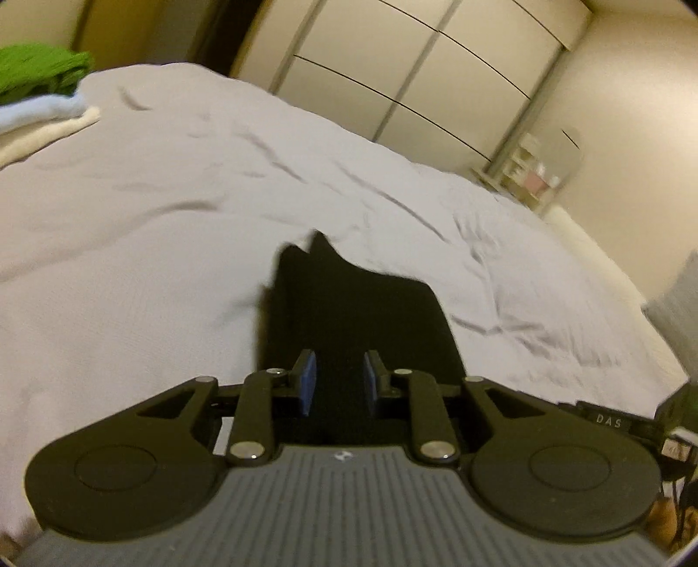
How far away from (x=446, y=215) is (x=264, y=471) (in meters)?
0.96

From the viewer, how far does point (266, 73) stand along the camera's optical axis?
1.86m

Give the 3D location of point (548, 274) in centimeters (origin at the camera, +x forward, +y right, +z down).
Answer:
(74.9, 55.0, -1.5)

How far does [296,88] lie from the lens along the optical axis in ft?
6.42

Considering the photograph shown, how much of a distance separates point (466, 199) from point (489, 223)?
19.6 cm

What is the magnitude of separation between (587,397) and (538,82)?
7.931 ft

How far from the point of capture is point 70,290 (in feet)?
0.65

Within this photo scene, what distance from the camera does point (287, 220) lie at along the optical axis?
49.7cm

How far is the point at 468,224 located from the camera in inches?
35.99

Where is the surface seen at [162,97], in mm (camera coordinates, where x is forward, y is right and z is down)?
(560, -401, -407)

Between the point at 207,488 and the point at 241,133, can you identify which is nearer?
the point at 207,488

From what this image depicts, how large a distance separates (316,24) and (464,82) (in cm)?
110.0

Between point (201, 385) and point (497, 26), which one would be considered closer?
point (201, 385)

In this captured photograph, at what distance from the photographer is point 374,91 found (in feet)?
6.49

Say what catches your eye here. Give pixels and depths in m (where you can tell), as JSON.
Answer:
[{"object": "black garment", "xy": [349, 322]}, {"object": "bed", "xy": [152, 227], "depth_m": 0.314}]

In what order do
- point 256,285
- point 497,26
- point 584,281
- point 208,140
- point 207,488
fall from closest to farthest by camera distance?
point 207,488
point 256,285
point 208,140
point 584,281
point 497,26

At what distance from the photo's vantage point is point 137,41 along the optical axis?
1.44 m

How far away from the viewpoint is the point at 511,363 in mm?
490
